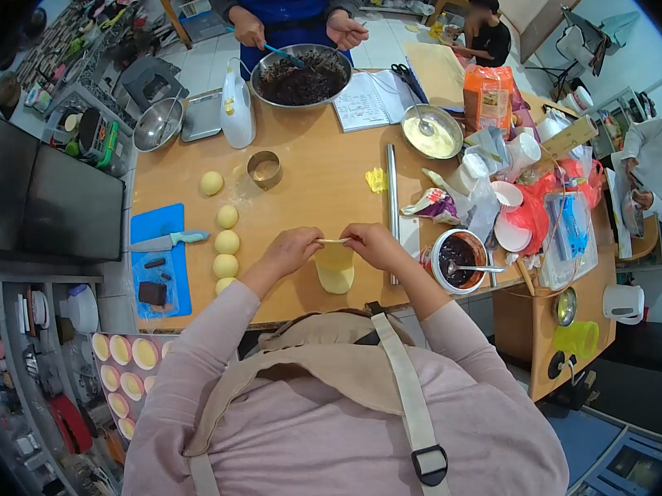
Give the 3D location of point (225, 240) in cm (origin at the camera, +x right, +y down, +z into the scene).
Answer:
(-24.8, -1.9, 56.2)

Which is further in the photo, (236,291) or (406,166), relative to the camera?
(406,166)

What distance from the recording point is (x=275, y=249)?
1.444 ft

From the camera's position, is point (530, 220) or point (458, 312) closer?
point (458, 312)

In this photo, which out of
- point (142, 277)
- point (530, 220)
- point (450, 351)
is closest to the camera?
point (450, 351)

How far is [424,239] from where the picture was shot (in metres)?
0.599

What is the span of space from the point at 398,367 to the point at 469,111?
2.235ft

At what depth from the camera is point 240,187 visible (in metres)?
0.613

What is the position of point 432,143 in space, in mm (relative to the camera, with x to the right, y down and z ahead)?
(271, -282, 604)

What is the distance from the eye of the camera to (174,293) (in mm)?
551

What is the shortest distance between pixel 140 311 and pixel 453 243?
0.823 meters

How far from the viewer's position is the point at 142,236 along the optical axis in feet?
1.893

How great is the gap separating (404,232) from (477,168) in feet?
0.802

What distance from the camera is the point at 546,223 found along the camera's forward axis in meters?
0.496

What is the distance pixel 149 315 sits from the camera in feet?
1.797

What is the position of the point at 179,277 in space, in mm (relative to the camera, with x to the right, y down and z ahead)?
(-390, 71, 567)

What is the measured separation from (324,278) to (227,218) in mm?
274

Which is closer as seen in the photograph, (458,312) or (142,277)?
(458,312)

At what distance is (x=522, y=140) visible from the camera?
514mm

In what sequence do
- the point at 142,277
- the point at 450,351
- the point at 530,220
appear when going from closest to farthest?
1. the point at 450,351
2. the point at 530,220
3. the point at 142,277

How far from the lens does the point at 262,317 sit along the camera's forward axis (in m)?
0.589

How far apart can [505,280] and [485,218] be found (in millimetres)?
250

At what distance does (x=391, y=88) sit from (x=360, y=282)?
1.898ft
